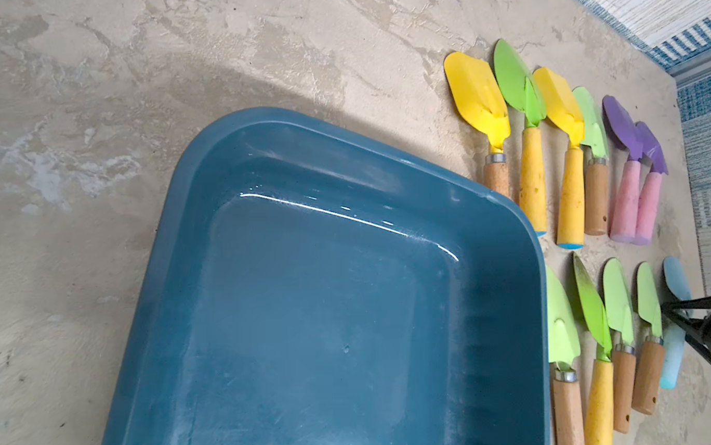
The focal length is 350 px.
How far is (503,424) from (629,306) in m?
0.285

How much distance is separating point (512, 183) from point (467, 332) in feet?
0.490

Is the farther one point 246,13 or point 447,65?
point 447,65

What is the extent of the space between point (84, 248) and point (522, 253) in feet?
0.897

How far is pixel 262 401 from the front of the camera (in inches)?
8.04

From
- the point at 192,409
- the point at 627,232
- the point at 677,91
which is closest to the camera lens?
the point at 192,409

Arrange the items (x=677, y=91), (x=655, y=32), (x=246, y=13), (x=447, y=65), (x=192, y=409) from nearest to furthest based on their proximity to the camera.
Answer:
(x=192, y=409) < (x=246, y=13) < (x=447, y=65) < (x=655, y=32) < (x=677, y=91)

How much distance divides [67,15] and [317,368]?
9.16 inches

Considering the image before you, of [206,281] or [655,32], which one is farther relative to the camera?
[655,32]

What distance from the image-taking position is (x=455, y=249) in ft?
0.952

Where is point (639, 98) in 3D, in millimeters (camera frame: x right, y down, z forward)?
(444, -179, 541)

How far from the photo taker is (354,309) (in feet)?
0.791

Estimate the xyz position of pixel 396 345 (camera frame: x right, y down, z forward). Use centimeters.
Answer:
(3.0, 8.6, 25.2)

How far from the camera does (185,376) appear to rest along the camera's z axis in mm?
188

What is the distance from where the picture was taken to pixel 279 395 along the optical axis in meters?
0.209

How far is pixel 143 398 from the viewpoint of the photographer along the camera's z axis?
0.139m

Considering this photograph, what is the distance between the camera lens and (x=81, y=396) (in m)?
0.171

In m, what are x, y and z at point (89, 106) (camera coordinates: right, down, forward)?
(-0.142, -0.057, 0.196)

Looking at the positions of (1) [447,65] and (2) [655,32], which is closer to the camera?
(1) [447,65]

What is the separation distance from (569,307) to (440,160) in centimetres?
20.7

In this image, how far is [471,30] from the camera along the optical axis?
345mm

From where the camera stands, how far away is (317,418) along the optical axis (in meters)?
0.218

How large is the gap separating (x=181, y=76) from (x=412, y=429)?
270 mm
